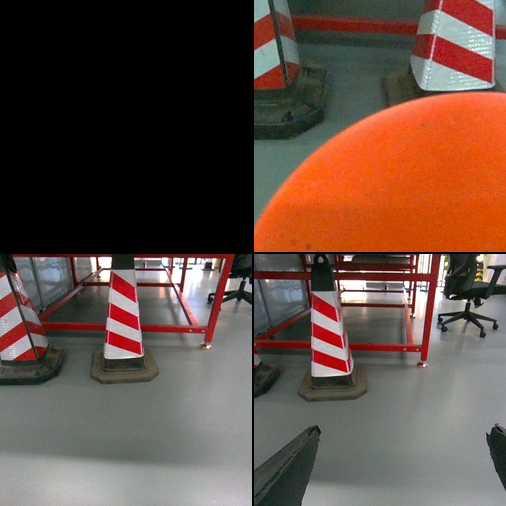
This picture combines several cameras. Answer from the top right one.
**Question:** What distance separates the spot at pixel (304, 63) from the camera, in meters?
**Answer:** 1.303

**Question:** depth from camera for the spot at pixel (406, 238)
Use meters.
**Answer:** 0.075

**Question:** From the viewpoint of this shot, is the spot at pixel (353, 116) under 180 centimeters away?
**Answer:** Yes

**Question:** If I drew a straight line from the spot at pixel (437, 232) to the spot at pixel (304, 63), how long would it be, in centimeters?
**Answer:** 127.1

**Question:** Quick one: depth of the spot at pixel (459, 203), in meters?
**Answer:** 0.078

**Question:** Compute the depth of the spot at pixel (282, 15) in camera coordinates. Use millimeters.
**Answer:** 1052

